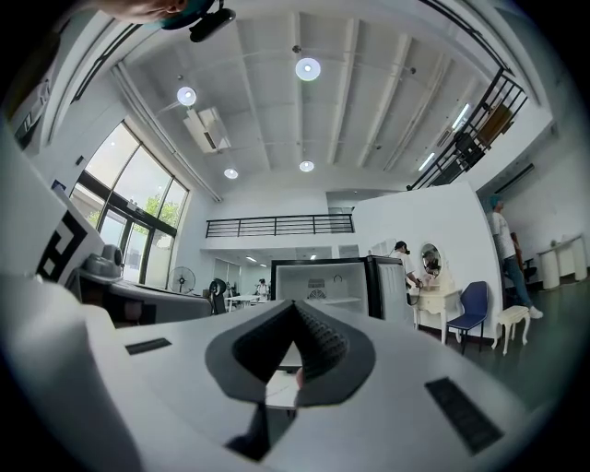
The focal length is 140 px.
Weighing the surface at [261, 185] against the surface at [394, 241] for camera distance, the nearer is the surface at [394, 241].
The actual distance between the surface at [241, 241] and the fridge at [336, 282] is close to 4.6 m.
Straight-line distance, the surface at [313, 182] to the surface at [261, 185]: 2.2 m.
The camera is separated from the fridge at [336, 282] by 0.7 m.
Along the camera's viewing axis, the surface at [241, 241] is 4.8 m out.
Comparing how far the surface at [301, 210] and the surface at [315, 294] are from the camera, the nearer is the surface at [315, 294].
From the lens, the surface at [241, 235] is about 4.9 m away.
